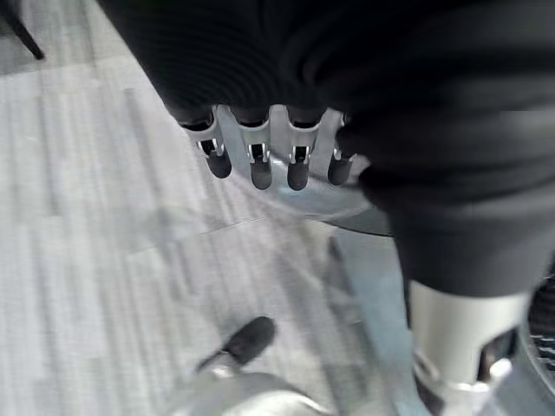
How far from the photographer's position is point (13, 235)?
57.6cm

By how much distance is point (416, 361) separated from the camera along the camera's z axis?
102 mm

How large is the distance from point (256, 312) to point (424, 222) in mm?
573

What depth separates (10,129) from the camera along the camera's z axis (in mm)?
651

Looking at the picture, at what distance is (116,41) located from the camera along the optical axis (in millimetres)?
779

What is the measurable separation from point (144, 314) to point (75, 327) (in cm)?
12.9

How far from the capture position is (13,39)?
28.93 inches

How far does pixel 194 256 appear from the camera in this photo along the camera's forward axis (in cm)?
61.6

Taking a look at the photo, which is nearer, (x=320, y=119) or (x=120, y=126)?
(x=320, y=119)

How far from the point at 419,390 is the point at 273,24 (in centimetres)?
13.3

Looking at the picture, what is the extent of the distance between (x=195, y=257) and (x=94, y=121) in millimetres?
443

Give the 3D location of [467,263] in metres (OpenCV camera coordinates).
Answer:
(0.044, 0.010, 0.066)

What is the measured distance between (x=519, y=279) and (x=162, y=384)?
2.057 ft

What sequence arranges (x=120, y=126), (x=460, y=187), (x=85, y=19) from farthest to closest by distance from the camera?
1. (x=85, y=19)
2. (x=120, y=126)
3. (x=460, y=187)

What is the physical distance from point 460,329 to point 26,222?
797 millimetres

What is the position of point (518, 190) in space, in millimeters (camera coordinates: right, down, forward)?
(54, -8, 62)

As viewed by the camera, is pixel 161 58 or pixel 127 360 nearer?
pixel 161 58

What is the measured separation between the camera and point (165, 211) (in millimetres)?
639

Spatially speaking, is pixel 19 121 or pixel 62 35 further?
pixel 62 35

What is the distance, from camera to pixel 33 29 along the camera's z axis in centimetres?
75.5

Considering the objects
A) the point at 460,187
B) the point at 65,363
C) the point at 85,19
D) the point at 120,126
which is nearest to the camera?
the point at 460,187

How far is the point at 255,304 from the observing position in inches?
23.66

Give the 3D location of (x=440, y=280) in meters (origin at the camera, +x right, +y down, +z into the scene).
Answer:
(0.042, 0.015, 0.074)
